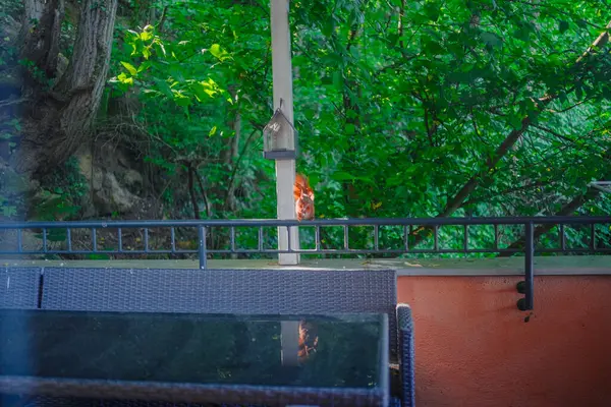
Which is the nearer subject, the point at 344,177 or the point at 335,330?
the point at 335,330

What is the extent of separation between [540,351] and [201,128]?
4.01 m

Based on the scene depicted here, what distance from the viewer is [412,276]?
2.51 meters

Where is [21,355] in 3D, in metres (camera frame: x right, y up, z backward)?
(-0.55, -0.29, -1.21)

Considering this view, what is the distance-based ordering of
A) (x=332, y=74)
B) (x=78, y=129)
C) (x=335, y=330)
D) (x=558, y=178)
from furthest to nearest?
1. (x=78, y=129)
2. (x=558, y=178)
3. (x=332, y=74)
4. (x=335, y=330)

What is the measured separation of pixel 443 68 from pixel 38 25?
12.9ft

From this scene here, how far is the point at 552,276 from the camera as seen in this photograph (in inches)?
96.3

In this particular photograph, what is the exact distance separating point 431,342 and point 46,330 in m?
1.58

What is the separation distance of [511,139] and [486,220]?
6.56 feet

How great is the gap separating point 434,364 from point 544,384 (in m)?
0.42

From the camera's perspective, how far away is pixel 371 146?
12.9 ft

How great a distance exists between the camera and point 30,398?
1475 millimetres

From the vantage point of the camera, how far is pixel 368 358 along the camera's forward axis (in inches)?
44.6

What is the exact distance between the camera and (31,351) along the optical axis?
1233mm

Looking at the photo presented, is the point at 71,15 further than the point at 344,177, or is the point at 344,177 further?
the point at 71,15

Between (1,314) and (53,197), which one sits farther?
(53,197)

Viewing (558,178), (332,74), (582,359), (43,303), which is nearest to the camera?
(43,303)

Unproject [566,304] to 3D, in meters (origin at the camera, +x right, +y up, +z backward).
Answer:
(1.02, -0.39, -2.44)

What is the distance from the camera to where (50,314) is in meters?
1.51

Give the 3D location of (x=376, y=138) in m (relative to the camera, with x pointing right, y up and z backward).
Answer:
(0.45, 0.41, -3.98)

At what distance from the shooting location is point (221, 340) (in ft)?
4.17

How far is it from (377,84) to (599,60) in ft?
4.16

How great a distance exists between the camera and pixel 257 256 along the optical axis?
23.2 feet
